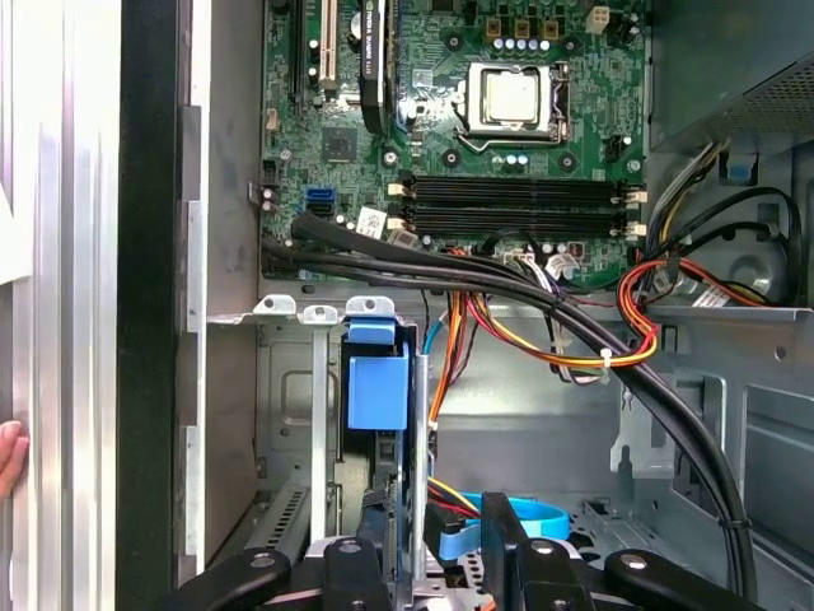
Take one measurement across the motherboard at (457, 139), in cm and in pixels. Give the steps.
Real span: about 24.6 cm
Opposite edges: (263, 136), (642, 143)
Span in the image = sqrt((642 - 263)^2 + (143 - 136)^2) = 379 px
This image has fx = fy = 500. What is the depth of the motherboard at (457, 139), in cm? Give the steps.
Distance from the camera = focal length * real span / span in the image = 500 * 24.6 / 379 = 32.5 cm
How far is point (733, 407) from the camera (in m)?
0.236
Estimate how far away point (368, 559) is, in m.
0.103
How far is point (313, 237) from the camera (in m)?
0.263
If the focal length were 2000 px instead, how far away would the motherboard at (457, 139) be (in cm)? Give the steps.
Distance from the camera = focal length * real span / span in the image = 2000 * 24.6 / 379 = 129.8 cm
